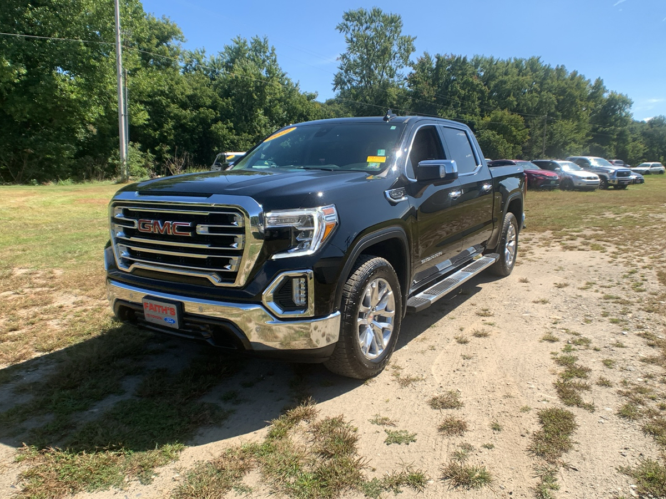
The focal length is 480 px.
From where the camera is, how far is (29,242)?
8643mm

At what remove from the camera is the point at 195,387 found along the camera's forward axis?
11.1 ft

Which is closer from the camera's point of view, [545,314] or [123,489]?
[123,489]

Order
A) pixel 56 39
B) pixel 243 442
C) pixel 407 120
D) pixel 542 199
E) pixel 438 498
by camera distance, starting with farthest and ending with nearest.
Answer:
pixel 56 39 > pixel 542 199 > pixel 407 120 > pixel 243 442 > pixel 438 498

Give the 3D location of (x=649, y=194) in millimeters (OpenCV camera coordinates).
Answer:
(13990, -2422, 21102)

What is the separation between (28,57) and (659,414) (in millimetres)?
30903

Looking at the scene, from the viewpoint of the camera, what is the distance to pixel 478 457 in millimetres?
2620

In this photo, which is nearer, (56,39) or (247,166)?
(247,166)

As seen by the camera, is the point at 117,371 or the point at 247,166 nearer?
the point at 117,371

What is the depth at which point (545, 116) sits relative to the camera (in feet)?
191

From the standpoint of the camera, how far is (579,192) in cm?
2329

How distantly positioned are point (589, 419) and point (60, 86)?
28670 millimetres

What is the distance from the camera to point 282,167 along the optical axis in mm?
4206

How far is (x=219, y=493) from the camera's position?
2322 mm

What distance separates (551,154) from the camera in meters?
60.5

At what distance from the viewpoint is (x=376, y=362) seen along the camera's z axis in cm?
349

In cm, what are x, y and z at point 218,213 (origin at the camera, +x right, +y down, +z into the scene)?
(-69, -22, 291)

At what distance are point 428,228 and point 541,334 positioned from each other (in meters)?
1.55

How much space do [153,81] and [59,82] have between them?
6348mm

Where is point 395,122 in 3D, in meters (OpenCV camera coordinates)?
(0.58, -1.16, 4.38)

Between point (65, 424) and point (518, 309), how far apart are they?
14.3 feet

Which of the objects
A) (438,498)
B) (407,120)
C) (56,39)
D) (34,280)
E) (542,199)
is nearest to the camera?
(438,498)

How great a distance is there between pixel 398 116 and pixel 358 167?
95cm
